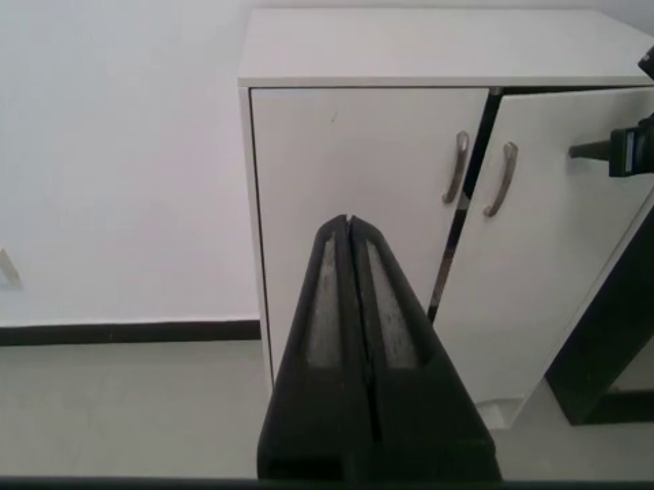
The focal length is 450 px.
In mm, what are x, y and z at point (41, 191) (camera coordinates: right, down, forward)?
(-553, -104, 847)

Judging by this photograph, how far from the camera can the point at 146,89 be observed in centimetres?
74.2

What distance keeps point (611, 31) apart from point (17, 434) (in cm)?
135.0

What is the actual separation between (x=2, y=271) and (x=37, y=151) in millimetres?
323

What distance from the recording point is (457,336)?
0.783 m

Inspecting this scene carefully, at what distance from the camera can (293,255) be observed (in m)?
0.608

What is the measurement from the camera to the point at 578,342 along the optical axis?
98.0cm

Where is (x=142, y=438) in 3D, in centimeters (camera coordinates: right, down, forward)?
(-41.5, 43.6, 98.3)

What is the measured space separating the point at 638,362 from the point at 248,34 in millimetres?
934

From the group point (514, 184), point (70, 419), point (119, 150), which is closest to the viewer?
point (514, 184)

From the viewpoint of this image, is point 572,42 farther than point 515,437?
No

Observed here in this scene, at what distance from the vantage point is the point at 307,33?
571mm

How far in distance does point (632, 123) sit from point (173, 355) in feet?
3.434

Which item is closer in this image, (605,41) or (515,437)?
(605,41)

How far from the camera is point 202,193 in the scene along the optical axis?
0.880m

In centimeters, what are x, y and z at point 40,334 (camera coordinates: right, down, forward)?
(-72.3, 22.5, 109.6)

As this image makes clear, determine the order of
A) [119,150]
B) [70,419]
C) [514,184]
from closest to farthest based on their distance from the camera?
1. [514,184]
2. [119,150]
3. [70,419]

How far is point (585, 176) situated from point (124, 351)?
42.23 inches

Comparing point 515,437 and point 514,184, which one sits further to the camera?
point 515,437

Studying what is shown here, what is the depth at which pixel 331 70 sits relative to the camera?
47.1 centimetres

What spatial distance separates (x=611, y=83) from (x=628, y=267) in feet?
1.548

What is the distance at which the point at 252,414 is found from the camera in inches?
40.83

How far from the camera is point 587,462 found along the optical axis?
1.025 meters
